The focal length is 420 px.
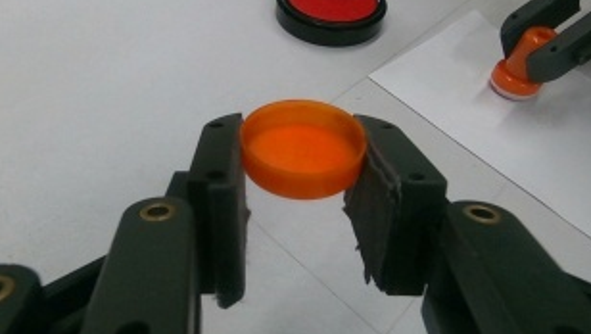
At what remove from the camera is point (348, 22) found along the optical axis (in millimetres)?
251

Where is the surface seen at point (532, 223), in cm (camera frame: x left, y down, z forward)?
(-10.5, 2.5, 19.0)

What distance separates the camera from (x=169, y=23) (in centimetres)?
25.5

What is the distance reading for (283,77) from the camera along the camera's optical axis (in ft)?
0.770

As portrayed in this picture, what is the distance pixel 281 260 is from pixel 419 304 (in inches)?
2.20

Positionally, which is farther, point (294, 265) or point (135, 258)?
point (294, 265)

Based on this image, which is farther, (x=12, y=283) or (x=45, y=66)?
(x=45, y=66)

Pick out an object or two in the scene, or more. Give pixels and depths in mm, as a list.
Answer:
- round orange cap (304, 150): 110 mm
- stamp (519, 68): 232 mm

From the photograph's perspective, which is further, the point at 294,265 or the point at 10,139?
the point at 10,139

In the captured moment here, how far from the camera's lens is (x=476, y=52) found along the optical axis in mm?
265

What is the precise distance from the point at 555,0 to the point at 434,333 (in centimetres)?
21.2

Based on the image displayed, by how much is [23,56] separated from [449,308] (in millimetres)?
248

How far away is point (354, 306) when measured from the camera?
6.17 inches

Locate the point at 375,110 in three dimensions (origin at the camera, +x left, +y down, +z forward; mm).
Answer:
(-41, -29, 225)

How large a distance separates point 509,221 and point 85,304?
7.9 cm

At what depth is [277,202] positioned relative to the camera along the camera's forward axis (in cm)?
18.3

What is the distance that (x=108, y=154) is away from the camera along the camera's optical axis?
0.619 ft

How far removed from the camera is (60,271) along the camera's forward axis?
0.498ft
